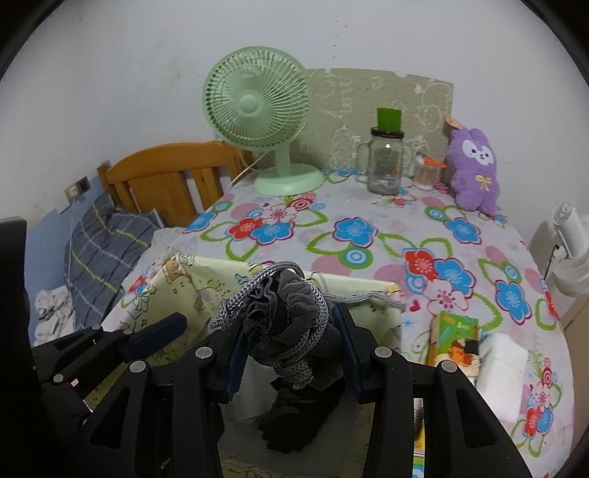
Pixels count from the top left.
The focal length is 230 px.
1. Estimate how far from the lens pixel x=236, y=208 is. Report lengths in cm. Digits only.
46.3
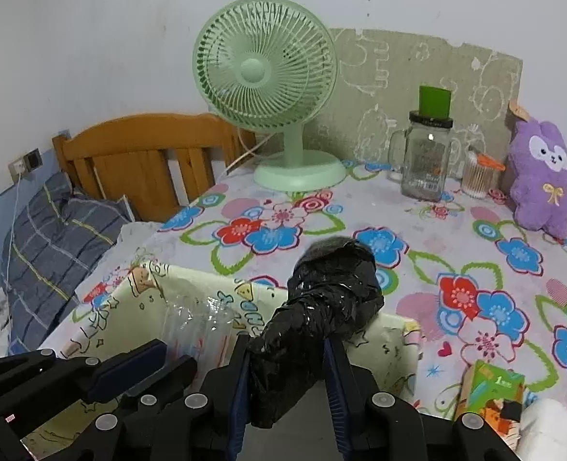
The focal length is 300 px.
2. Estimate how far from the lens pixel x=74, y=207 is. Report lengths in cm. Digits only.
88.2
